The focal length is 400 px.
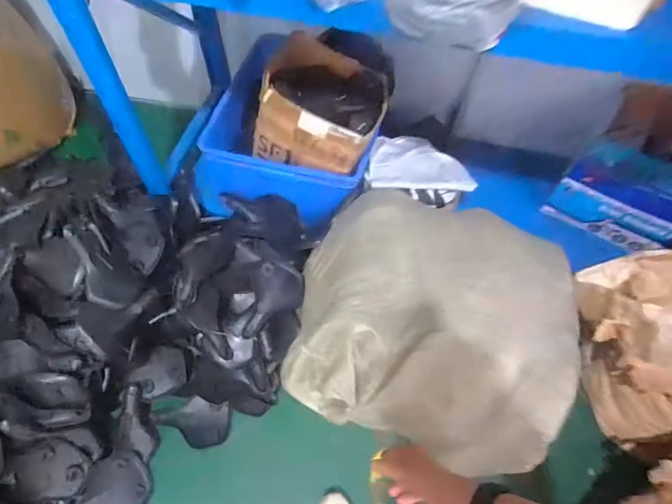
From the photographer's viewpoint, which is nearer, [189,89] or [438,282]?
[438,282]

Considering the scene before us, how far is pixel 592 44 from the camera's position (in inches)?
30.05

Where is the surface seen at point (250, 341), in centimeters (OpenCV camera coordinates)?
(-25.7, 26.9, 116.1)

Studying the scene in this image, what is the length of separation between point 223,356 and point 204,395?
0.506 feet

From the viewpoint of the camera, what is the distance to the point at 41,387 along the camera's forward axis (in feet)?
3.075

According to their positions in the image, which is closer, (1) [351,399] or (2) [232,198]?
(1) [351,399]

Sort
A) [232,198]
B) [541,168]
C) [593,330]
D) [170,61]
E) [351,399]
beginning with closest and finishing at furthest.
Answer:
1. [351,399]
2. [593,330]
3. [232,198]
4. [541,168]
5. [170,61]

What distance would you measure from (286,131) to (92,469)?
1.062 metres

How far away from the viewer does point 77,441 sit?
3.231 ft

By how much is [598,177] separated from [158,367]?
150.7 centimetres

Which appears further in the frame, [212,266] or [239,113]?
[239,113]

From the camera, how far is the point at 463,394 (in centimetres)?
90.5

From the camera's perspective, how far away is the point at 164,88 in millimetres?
2005

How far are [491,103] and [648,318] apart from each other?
101.5 centimetres

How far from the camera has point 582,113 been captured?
1.462 metres

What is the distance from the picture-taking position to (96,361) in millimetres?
982

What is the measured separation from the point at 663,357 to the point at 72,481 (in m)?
1.513

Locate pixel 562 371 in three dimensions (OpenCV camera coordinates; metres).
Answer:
(0.528, 0.285, 0.957)

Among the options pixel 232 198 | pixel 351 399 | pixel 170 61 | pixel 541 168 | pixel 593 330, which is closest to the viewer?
pixel 351 399

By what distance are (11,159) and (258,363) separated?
1.313 meters

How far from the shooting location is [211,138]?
1422 millimetres

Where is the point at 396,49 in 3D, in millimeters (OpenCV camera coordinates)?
(233, -801, 1711)

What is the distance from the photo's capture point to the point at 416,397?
949 mm
